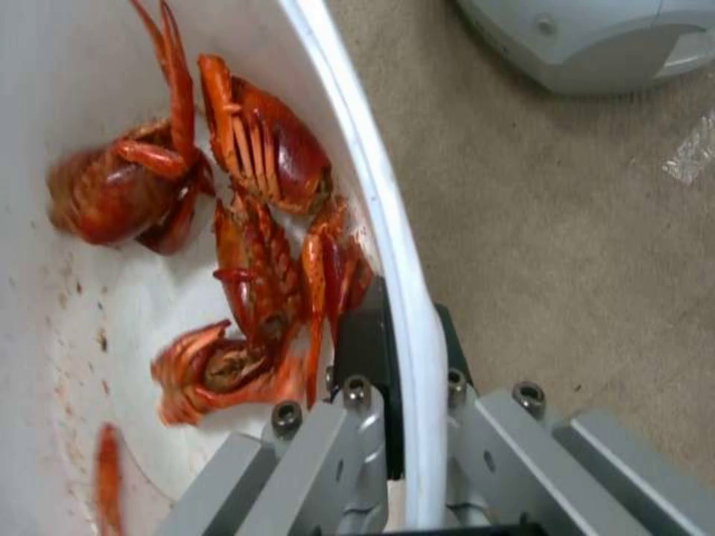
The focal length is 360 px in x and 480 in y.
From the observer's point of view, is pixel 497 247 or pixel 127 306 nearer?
pixel 127 306

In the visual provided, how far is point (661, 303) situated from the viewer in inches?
22.72

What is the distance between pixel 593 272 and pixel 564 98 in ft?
0.755

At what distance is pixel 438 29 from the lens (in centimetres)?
70.0

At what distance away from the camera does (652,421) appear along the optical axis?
1.931 feet

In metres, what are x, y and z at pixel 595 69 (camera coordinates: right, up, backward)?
(0.340, 0.217, -0.515)

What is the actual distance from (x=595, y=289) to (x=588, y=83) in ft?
0.827

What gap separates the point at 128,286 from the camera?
19.0 centimetres

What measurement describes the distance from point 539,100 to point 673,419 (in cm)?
44.7

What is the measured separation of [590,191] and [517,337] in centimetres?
22.4

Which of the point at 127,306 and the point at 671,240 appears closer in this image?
the point at 127,306

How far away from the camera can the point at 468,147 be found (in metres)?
0.690

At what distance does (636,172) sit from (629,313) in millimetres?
173

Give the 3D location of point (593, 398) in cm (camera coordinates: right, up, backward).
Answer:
(40.2, -16.1, -61.6)

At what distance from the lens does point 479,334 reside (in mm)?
697

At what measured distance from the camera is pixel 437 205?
717 mm

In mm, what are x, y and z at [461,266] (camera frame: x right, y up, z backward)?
(202, 7, -706)

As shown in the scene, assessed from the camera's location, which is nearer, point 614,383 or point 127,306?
point 127,306

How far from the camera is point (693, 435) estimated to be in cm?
57.0

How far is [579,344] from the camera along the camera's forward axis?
0.625 meters

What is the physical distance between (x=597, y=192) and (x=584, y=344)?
0.639ft
